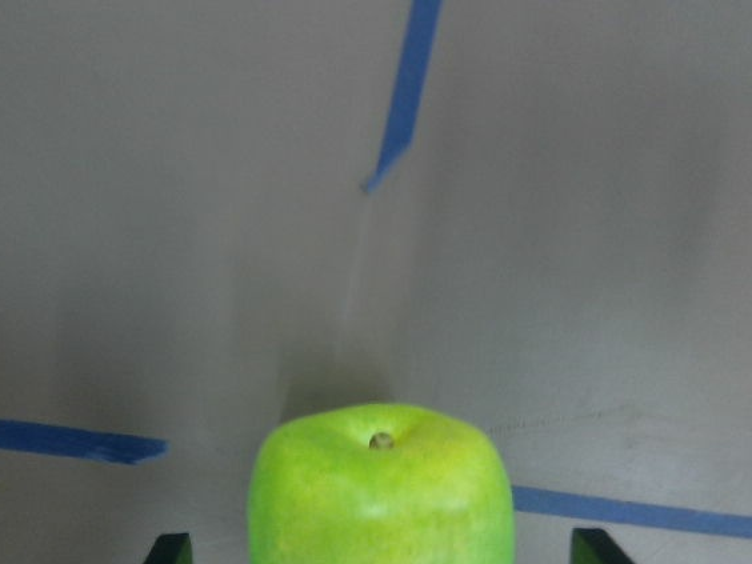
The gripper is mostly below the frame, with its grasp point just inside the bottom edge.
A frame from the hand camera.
the apple target offset from the gripper tips:
right 0.2 centimetres / up 0.7 centimetres / forward 0.0 centimetres
